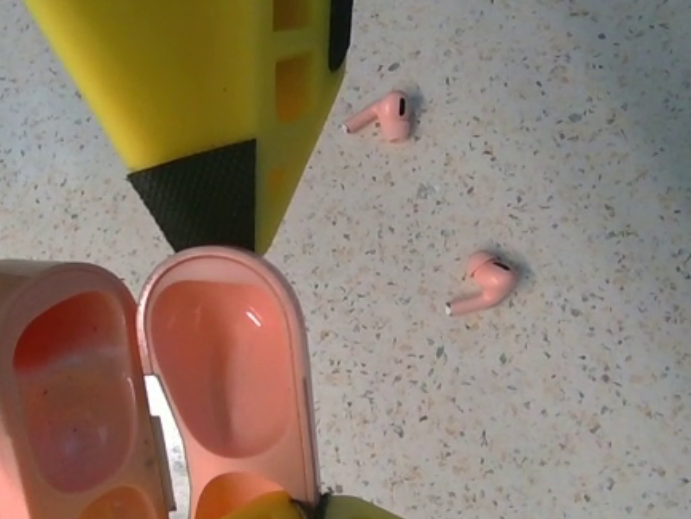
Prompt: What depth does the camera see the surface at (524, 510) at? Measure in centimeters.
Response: 25.2 cm

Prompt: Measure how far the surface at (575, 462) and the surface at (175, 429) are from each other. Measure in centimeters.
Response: 21.4 cm

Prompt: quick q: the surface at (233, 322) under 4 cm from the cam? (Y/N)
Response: N

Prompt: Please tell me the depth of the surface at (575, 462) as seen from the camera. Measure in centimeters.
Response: 25.2 cm

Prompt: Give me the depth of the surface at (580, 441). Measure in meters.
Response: 0.254 m

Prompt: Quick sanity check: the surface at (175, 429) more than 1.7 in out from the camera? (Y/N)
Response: Y

